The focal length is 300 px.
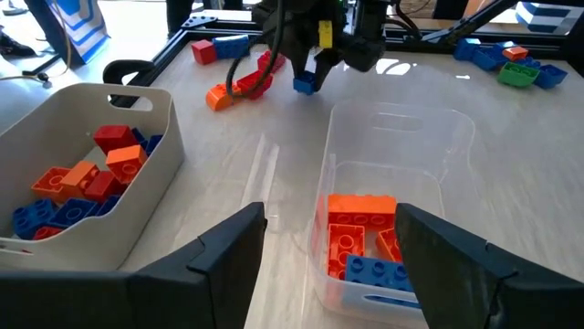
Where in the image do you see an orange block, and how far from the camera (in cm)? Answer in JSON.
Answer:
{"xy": [217, 95], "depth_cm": 43.1}

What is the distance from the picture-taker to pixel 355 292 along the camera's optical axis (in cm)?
19.0

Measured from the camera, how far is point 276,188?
0.335 metres

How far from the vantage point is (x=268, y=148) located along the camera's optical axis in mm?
381

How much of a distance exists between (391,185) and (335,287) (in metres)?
0.178

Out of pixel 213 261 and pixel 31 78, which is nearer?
pixel 213 261

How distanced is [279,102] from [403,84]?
8.12 inches

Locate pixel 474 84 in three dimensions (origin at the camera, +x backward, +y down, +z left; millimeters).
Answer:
(-476, -134, -291)

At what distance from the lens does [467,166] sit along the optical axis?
1.156 feet

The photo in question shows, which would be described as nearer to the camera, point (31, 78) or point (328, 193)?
point (328, 193)

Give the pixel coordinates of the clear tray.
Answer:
(392, 164)

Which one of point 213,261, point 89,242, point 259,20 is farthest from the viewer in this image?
point 259,20

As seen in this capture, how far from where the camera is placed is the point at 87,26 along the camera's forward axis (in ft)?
7.853

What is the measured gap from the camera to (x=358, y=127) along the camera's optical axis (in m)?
0.326

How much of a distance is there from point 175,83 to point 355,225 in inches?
15.32

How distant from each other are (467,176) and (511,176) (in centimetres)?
5.0

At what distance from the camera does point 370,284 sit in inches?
8.27

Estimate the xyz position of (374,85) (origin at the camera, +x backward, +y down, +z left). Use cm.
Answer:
(-47.9, -13.3, -13.0)

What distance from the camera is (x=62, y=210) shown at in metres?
0.284
